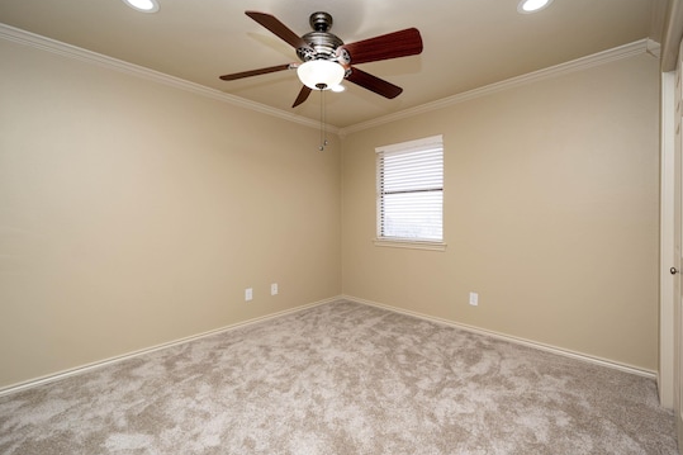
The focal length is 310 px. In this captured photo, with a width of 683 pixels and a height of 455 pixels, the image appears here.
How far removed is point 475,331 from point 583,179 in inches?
67.7

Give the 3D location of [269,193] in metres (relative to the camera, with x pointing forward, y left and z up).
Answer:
(3.67, 0.87, 0.42)

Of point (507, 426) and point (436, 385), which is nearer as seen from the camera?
point (507, 426)

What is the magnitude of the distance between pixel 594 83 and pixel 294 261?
342 cm

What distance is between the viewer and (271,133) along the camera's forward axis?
369cm

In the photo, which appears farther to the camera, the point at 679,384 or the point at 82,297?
the point at 82,297

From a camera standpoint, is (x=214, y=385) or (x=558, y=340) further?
(x=558, y=340)

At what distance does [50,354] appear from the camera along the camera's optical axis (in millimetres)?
2272

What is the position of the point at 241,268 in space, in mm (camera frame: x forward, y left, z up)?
(3429, 1119, -443)

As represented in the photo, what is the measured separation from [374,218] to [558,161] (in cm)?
210

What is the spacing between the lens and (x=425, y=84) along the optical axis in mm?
2997

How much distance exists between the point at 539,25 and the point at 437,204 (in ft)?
6.11

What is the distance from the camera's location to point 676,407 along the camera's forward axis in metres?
1.81

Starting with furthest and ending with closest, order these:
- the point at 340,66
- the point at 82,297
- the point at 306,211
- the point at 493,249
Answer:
the point at 306,211 → the point at 493,249 → the point at 82,297 → the point at 340,66

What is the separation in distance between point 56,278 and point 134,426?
1.32m

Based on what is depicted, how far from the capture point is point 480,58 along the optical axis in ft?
8.30

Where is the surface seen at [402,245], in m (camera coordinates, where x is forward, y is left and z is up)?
(3.89, -0.75, -0.21)

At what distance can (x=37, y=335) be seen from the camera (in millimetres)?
2218

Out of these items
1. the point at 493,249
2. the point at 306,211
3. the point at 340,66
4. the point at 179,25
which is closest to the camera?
the point at 340,66

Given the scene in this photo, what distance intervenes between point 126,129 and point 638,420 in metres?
4.15

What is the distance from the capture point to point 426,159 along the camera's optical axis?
3679mm

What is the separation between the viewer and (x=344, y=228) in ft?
14.9

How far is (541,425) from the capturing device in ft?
6.01
